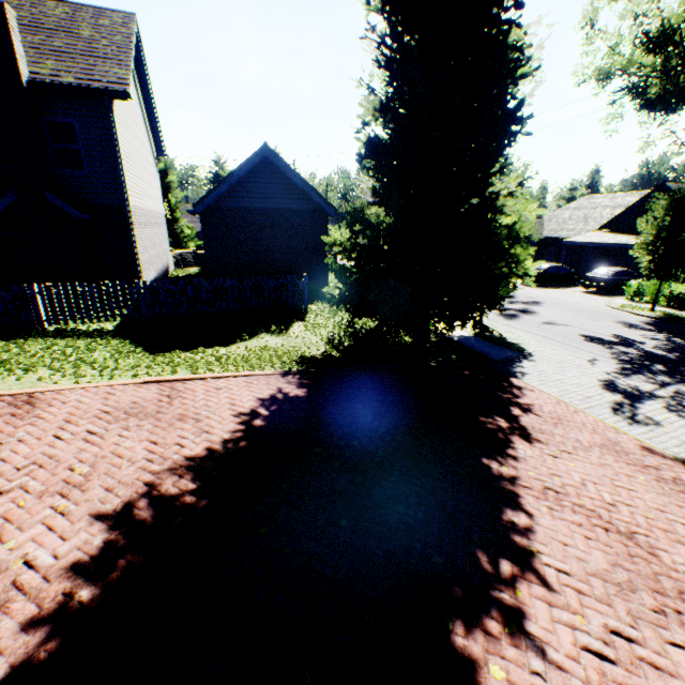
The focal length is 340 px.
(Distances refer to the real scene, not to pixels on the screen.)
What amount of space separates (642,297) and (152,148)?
30.2 m

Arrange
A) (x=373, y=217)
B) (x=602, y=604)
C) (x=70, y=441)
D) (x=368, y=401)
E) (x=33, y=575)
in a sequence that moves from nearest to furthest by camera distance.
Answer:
(x=33, y=575) < (x=602, y=604) < (x=70, y=441) < (x=368, y=401) < (x=373, y=217)

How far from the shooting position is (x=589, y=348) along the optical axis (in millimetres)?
12984

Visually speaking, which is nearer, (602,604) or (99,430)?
(602,604)

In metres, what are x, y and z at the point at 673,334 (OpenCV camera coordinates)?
(14.37, -0.35, 14.86)

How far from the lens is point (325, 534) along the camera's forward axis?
4094mm

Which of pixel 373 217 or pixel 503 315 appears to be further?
pixel 373 217

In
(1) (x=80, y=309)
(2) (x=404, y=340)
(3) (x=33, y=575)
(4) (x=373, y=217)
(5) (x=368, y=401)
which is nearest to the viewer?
(3) (x=33, y=575)

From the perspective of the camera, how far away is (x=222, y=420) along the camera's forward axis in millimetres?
6324

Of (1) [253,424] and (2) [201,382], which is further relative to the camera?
(2) [201,382]

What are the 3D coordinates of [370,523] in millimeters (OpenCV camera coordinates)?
(358, 2293, 4328)

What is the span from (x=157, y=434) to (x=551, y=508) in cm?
625

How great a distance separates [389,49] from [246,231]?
7775mm

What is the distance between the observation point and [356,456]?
223 inches

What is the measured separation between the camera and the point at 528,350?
40.9ft

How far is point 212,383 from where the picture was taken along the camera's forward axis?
7.76 metres

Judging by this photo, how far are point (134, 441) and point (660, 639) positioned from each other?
22.7 ft

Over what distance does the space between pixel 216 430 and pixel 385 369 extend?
5.19m

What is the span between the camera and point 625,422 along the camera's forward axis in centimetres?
805

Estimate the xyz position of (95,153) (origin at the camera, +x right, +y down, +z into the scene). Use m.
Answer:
(-8.39, -6.42, 11.65)

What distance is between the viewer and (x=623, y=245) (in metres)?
26.4

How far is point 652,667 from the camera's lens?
3.11 meters

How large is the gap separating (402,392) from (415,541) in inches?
176
